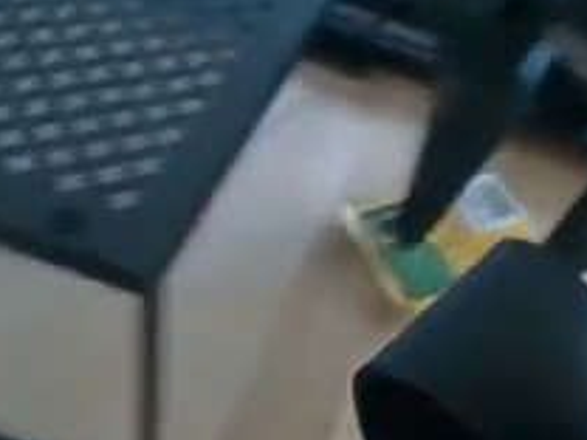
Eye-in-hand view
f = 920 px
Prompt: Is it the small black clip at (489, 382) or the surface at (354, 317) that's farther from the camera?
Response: The surface at (354, 317) is deeper.

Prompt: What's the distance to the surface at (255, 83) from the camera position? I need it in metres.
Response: 0.335 m from the camera.

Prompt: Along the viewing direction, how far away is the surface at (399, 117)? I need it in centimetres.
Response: 57.5 cm or so.

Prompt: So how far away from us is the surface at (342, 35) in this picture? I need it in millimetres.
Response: Roughly 602 mm from the viewpoint.

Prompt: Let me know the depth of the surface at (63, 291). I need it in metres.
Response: It's roughly 0.453 m from the lens.

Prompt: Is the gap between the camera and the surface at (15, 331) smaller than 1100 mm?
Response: yes

